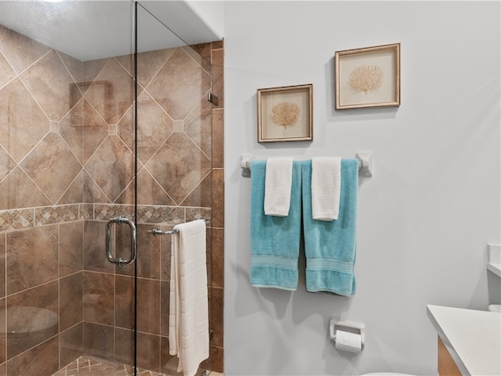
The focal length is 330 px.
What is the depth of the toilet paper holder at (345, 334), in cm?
155.7
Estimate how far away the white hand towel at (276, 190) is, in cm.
156.0
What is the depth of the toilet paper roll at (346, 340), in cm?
147.9
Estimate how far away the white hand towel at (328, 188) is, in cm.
148.9
